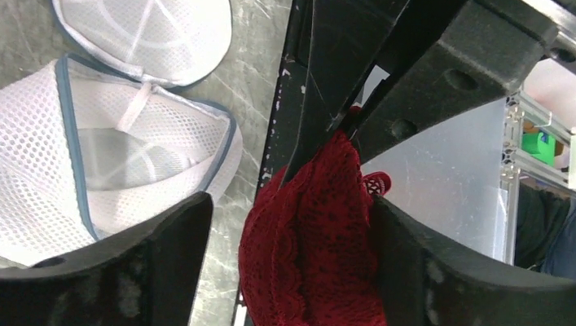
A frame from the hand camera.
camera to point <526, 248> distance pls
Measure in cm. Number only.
82.5
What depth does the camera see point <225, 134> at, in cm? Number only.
30.8
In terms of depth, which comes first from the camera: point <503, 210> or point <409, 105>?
point <409, 105>
